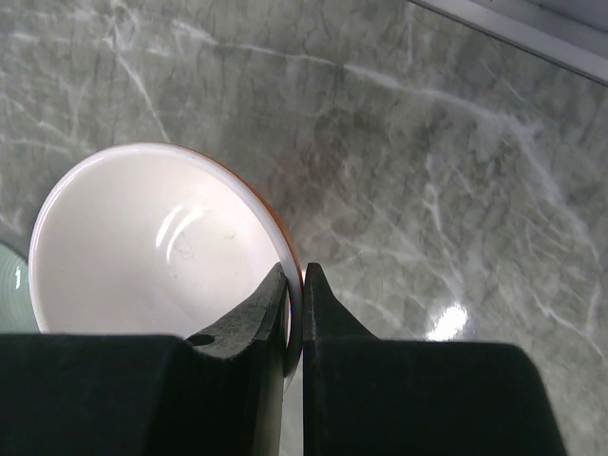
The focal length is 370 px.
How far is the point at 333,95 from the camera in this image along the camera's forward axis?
8.07 inches

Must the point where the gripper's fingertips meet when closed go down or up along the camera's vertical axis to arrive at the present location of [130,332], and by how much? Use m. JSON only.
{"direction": "down", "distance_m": 0.031}

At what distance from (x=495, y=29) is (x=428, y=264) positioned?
12.2 cm

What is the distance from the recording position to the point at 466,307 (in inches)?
8.23

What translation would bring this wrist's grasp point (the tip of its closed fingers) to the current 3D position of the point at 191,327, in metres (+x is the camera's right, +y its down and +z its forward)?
(-0.053, 0.031, 0.033)

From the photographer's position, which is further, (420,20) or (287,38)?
(287,38)

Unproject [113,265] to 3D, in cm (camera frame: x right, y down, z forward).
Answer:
(-9.1, 1.8, 17.0)

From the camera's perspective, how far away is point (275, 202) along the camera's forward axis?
229 mm

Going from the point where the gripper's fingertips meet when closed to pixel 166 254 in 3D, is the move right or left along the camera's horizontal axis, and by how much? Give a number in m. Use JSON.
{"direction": "left", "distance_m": 0.064}

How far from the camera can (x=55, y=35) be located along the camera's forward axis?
24.9cm

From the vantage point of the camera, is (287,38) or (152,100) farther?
(152,100)

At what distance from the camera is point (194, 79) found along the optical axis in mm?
227

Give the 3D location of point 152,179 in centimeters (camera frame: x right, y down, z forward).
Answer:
(-6.5, -1.9, 15.2)

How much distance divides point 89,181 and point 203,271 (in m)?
0.063

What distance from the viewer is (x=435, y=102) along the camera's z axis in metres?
0.191

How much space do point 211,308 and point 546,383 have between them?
187 millimetres

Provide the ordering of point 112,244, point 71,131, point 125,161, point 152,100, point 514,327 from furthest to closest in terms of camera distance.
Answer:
point 71,131 > point 152,100 > point 514,327 > point 112,244 > point 125,161

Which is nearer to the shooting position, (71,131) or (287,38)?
(287,38)

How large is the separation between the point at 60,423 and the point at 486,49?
209mm

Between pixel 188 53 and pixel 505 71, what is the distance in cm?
17.7

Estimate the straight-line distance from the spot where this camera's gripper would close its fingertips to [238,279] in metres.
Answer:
0.040

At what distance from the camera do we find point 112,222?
162 millimetres

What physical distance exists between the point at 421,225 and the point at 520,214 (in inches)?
1.95

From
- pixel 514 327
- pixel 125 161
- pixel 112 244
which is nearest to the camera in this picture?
pixel 125 161

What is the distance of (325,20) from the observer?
198 mm

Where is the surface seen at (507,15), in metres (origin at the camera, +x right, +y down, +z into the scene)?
(0.093, -0.099, 0.174)

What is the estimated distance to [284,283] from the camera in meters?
0.120
